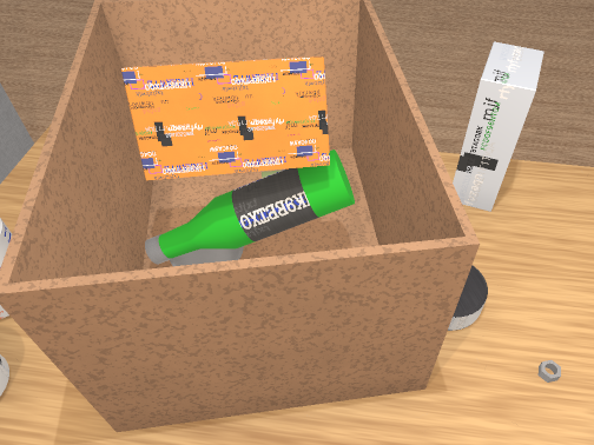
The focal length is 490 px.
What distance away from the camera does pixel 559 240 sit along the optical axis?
0.598m

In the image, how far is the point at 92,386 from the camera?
389mm

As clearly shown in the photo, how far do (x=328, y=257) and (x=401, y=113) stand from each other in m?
0.202

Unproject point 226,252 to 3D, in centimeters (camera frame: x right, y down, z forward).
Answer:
(-8.3, 3.8, 59.8)

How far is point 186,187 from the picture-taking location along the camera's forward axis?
0.690 meters

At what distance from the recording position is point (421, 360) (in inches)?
16.59

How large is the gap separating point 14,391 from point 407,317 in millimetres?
395

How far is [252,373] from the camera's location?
15.88 inches

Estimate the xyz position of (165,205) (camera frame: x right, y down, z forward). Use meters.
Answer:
(-0.171, -0.021, 0.667)

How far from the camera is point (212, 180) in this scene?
698 mm

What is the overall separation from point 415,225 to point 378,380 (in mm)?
150

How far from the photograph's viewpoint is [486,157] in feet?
1.930

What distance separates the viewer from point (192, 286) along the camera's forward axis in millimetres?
312

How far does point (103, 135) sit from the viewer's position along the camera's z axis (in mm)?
517

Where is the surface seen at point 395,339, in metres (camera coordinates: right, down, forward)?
(0.081, 0.097, 0.389)
